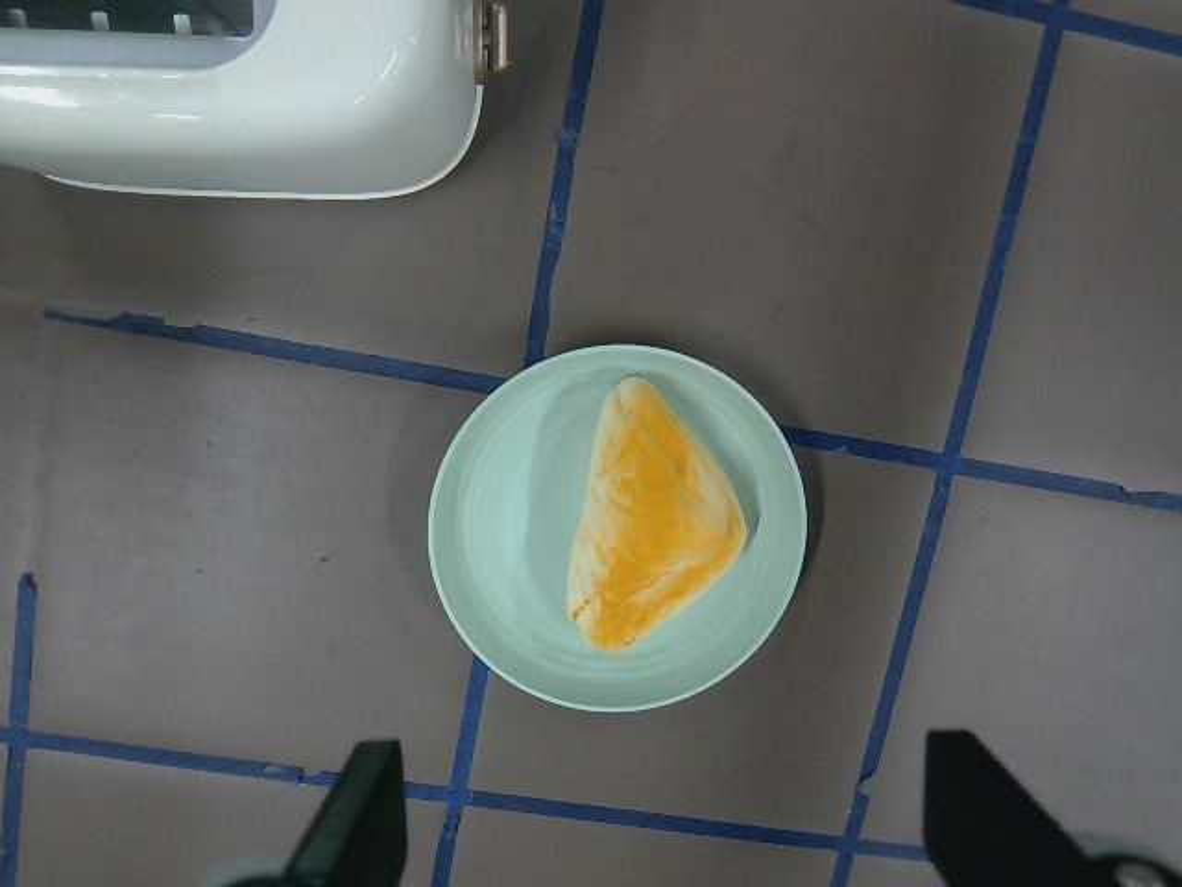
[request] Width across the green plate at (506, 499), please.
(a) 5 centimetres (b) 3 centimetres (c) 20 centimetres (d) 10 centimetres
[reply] (c)
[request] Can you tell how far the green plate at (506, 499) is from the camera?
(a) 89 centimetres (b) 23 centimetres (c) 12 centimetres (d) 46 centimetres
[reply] (d)
